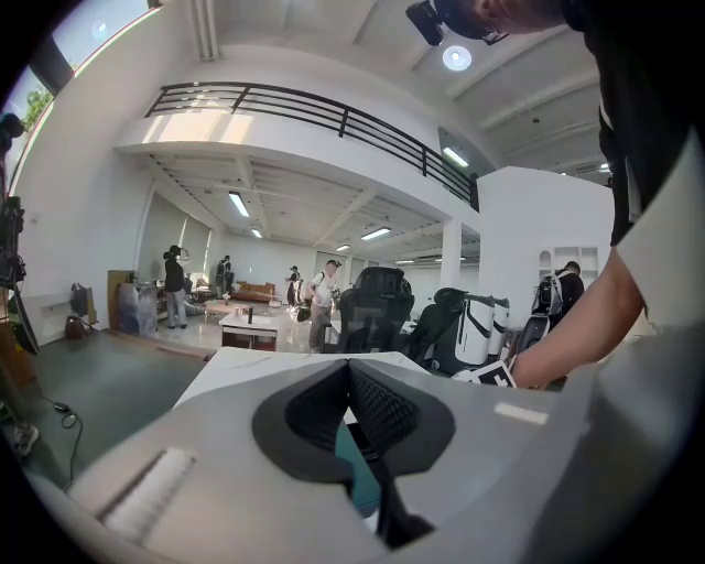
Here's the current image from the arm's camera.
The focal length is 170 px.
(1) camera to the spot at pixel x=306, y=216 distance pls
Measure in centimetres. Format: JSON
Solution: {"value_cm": 405.9}
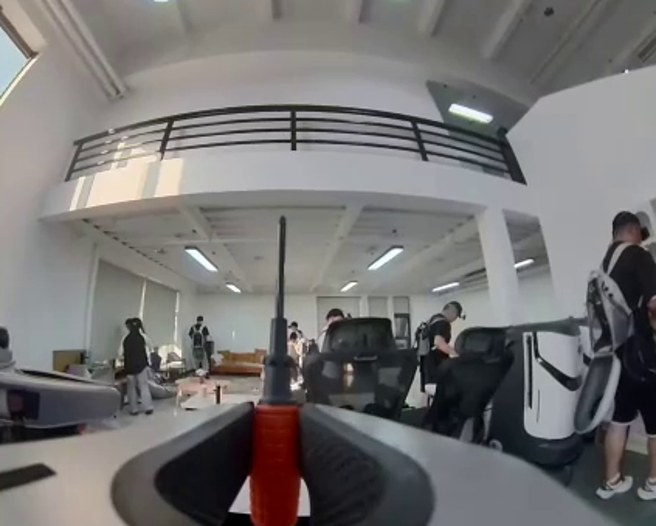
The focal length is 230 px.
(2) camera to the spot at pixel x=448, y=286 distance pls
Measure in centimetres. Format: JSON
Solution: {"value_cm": 569.2}
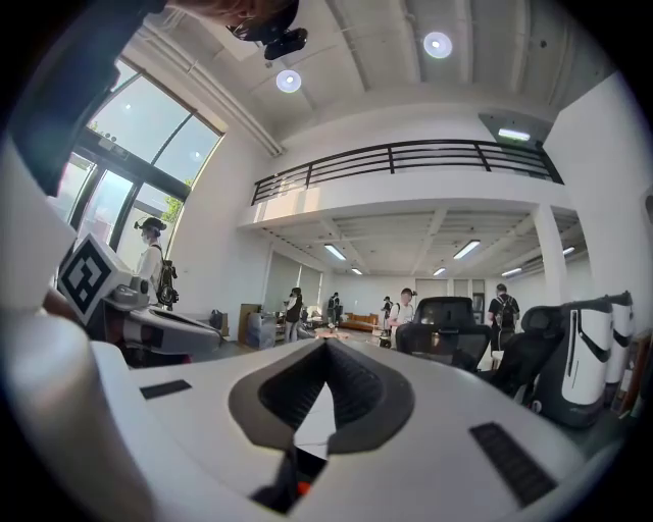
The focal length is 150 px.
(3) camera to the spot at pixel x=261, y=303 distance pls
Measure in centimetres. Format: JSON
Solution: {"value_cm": 377.4}
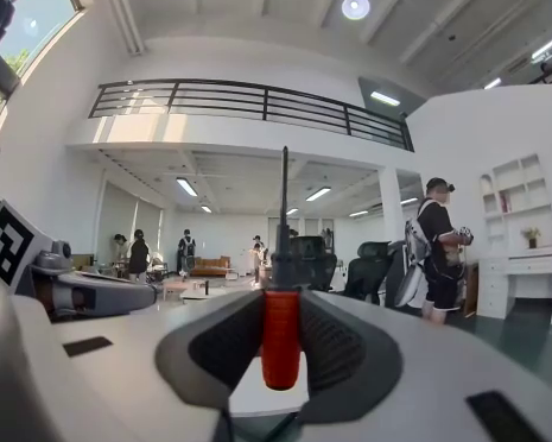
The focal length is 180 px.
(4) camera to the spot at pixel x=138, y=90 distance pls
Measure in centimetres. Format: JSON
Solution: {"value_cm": 217.6}
